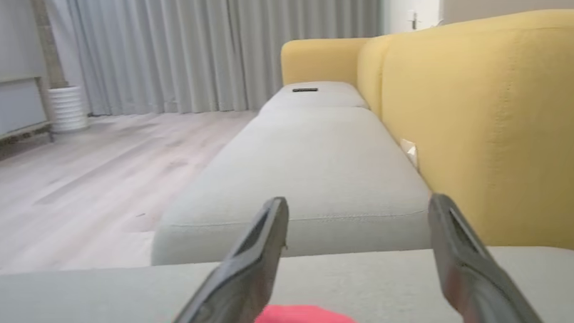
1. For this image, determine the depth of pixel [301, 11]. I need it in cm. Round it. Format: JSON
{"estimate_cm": 354}
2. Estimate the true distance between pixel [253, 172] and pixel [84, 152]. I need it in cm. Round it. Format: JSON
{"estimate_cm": 221}
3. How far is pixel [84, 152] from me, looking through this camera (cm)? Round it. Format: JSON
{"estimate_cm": 262}
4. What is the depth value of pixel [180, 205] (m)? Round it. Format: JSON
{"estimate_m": 0.73}
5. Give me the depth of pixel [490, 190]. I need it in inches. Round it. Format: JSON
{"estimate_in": 21}
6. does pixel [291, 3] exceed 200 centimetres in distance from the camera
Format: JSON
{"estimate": true}
